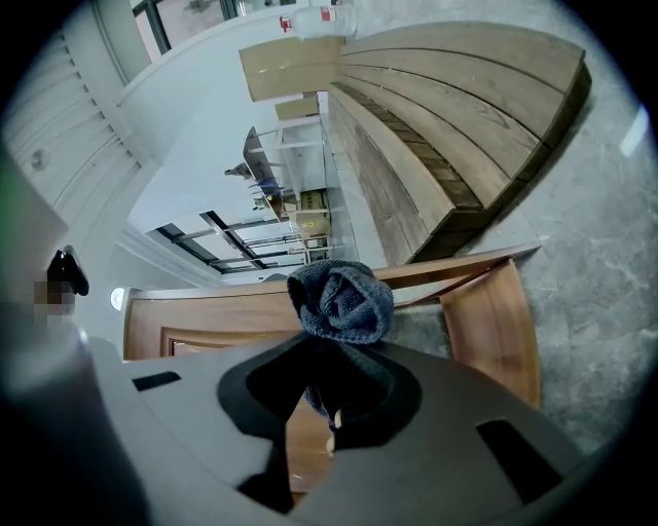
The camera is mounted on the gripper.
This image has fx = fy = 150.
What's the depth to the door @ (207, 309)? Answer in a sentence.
The z-distance from the camera to the door @ (207, 309) is 13.8 cm.
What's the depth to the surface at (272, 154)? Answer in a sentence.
The z-distance from the camera to the surface at (272, 154) is 156.6 cm.
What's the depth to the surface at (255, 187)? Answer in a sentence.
The z-distance from the camera to the surface at (255, 187) is 148.5 cm.
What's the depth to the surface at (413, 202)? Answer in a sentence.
The z-distance from the camera to the surface at (413, 202) is 33.7 cm.
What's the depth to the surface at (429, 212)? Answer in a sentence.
The z-distance from the camera to the surface at (429, 212) is 28.7 cm.
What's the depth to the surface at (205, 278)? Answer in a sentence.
The z-distance from the camera to the surface at (205, 278) is 478.8 cm.
